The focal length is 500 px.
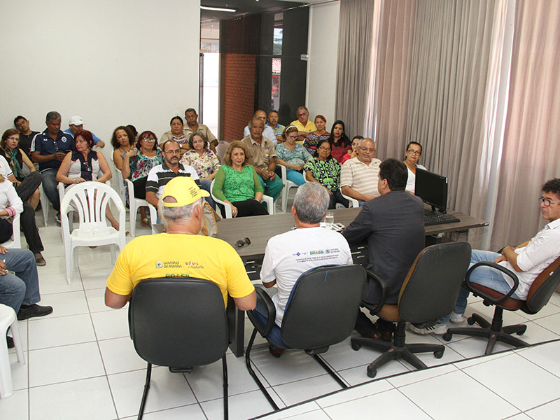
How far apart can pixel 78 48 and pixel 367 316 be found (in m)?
5.55

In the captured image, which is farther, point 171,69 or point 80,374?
point 171,69

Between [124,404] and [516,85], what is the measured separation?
444cm

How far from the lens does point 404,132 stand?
6.42 m

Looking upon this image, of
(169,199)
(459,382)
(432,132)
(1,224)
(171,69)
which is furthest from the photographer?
(171,69)

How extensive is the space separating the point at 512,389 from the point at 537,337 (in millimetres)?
1077

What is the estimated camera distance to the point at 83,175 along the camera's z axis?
218 inches

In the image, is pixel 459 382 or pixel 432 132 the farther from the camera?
pixel 432 132

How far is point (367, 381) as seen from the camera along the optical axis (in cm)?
299

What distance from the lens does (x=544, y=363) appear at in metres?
3.18

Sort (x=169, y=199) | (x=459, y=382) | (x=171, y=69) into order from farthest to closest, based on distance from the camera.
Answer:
1. (x=171, y=69)
2. (x=459, y=382)
3. (x=169, y=199)

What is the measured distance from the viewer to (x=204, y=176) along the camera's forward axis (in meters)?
5.86

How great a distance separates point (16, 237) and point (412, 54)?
4.89 m

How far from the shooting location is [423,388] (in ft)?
9.16

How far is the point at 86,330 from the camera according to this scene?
11.4ft

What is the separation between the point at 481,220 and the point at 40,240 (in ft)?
13.3

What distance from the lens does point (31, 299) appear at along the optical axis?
3.61 metres

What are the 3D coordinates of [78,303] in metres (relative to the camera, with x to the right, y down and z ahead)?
(-1.59, 0.74, 3.89)

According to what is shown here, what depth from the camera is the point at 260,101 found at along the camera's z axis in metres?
8.51

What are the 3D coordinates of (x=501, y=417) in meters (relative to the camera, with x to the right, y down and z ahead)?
(1.13, 1.06, 2.56)

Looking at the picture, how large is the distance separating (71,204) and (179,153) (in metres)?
1.38

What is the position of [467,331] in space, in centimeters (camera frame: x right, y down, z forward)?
(134, 87, 357)

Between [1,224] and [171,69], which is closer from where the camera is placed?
[1,224]
